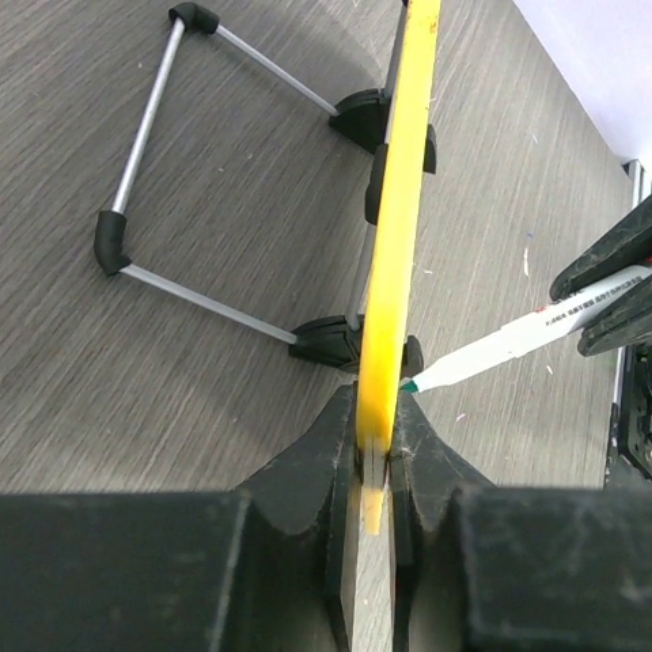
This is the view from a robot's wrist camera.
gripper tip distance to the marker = 5.7 cm
